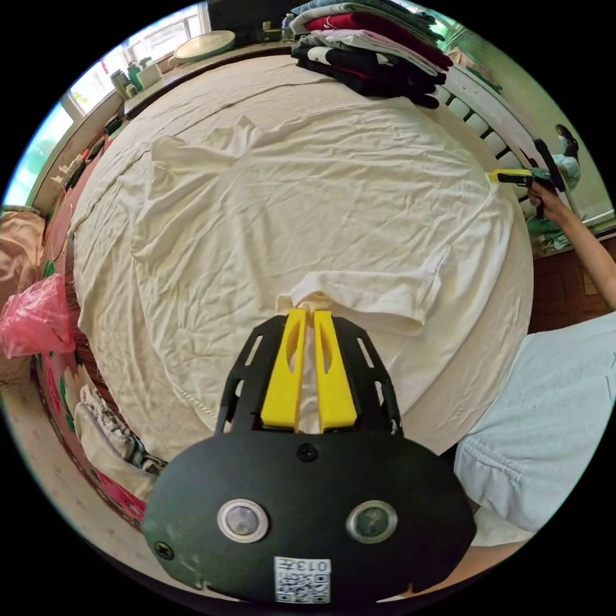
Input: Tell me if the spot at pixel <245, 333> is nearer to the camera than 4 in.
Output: no
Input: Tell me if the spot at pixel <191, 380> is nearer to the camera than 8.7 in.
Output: yes
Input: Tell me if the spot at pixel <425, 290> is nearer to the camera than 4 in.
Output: no
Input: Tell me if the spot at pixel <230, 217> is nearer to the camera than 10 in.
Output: yes
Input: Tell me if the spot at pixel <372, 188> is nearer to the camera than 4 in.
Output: no
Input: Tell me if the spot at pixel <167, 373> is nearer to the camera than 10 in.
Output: yes
